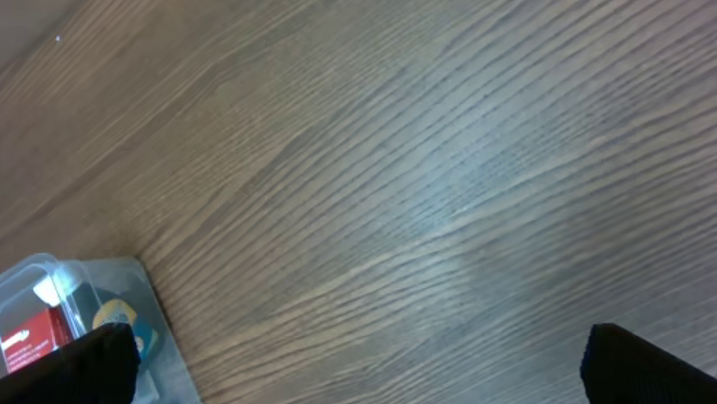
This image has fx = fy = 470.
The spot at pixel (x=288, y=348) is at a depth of 41 centimeters.
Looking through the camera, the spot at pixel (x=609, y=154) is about 33 centimeters away.
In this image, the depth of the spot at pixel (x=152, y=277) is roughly 45 centimeters.
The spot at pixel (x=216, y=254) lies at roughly 43 centimeters from the camera.
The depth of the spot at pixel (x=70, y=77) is 48 centimeters.
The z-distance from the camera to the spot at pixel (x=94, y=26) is 47 centimeters.
